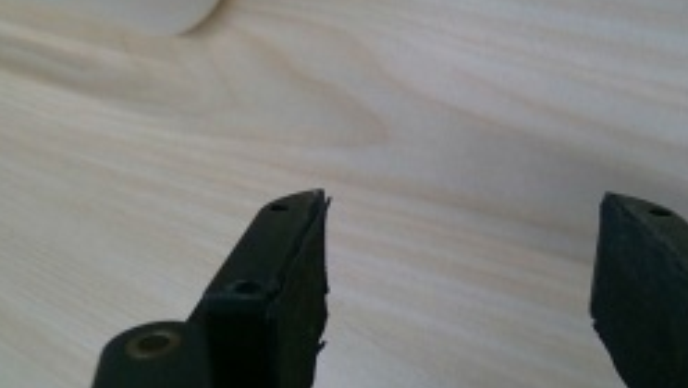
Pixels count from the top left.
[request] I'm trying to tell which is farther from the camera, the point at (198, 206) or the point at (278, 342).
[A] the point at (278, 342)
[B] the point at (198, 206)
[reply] B
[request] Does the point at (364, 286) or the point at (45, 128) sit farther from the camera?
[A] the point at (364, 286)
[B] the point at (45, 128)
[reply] B
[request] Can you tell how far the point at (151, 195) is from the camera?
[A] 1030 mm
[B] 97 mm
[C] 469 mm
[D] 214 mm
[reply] D
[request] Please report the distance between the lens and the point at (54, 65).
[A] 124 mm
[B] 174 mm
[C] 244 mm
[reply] C
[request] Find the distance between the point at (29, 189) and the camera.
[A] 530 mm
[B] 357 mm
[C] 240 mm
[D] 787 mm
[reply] C
